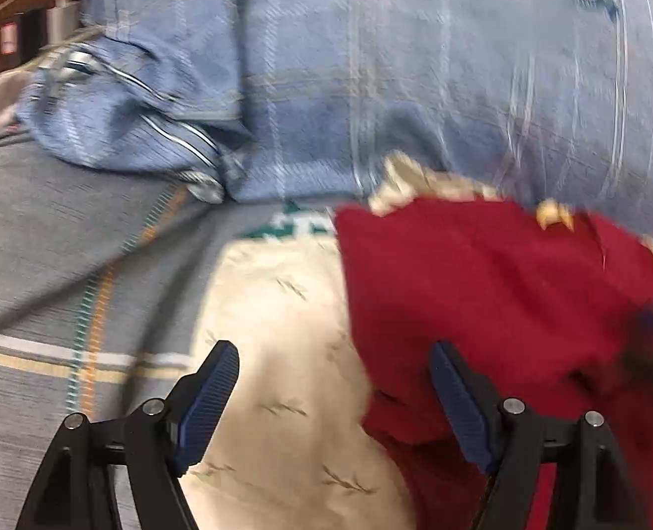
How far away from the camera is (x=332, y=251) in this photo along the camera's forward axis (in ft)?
0.696

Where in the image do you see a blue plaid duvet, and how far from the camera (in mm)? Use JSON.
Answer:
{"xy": [449, 87], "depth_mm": 207}

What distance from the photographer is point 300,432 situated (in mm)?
127

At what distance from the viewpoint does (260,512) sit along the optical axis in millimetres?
99

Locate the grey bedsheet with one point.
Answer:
(25, 261)

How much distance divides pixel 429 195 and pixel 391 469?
201 millimetres

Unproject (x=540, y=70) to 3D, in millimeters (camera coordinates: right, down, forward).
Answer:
(193, -177, 184)

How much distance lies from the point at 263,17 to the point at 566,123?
29.6 cm

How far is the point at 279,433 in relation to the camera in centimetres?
12.7

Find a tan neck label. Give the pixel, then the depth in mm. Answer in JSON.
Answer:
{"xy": [556, 216], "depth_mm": 228}

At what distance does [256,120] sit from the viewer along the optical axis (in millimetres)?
240

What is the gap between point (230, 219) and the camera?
0.255 meters

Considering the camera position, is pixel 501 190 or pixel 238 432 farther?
pixel 501 190

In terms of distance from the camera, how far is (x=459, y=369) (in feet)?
0.288

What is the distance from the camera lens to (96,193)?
6.19 inches

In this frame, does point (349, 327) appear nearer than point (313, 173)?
Yes

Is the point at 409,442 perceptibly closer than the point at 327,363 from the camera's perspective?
Yes

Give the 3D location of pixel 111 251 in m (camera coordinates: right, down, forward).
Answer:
(-0.128, -0.008, 0.150)

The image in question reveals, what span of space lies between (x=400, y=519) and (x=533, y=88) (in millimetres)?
324

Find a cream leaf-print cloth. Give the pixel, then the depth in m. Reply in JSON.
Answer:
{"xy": [274, 435], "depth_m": 0.126}

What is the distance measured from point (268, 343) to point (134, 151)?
0.167 meters

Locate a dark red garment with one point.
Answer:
(498, 311)
